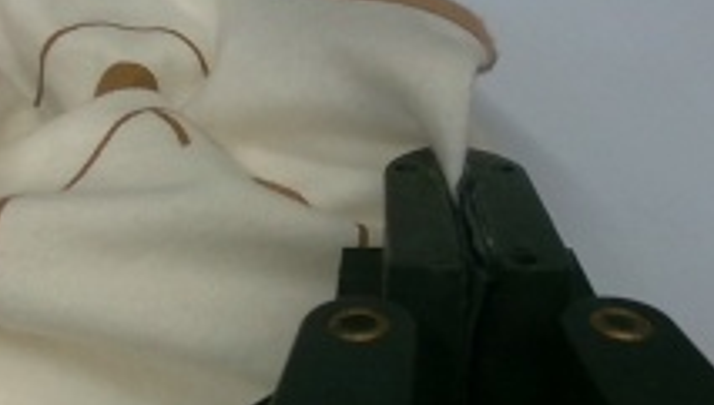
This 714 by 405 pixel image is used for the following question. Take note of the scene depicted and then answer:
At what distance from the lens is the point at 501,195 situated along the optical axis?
0.091 meters

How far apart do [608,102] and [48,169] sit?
0.119 metres

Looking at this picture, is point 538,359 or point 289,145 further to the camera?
point 289,145

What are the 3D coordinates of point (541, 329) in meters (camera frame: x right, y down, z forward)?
(0.020, 0.013, 0.077)

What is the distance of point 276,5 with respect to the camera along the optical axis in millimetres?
155

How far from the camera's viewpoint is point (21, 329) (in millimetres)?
110

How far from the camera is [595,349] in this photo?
0.067 meters

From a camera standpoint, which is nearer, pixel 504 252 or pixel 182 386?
pixel 504 252

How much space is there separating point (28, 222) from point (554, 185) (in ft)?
0.335

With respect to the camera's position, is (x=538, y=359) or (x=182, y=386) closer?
(x=538, y=359)

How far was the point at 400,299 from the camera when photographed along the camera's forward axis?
0.078m

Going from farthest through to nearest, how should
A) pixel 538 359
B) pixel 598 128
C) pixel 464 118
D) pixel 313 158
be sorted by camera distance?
pixel 598 128
pixel 313 158
pixel 464 118
pixel 538 359

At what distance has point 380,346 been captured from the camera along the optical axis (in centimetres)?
6.8

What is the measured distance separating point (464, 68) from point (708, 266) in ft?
0.246

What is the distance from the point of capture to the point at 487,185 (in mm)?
94

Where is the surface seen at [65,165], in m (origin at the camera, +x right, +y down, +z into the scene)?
(-0.052, -0.007, 0.134)

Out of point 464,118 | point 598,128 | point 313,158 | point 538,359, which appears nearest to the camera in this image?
point 538,359

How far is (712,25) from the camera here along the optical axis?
176 millimetres

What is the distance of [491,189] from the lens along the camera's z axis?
9.3 centimetres

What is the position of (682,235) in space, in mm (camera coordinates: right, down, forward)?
(70, 7, 153)

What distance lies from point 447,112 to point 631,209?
0.213ft

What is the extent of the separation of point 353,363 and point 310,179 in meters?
0.068
